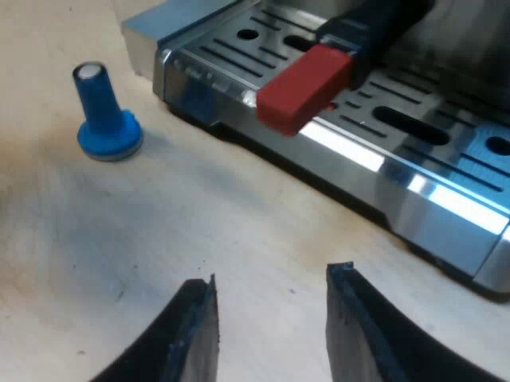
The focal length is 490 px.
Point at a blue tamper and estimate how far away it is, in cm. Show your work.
Location: (107, 119)
Edges: (72, 73), (123, 157)
Apparent size = sqrt((123 - 72)^2 + (157 - 73)^2) = 98 px
True size: about 7.4 cm
Depth = focal length * true size / apparent size = 490 * 7.4 / 98 = 37.0 cm
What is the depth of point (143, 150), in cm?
40.7
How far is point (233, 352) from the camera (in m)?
0.287
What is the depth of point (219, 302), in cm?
30.9
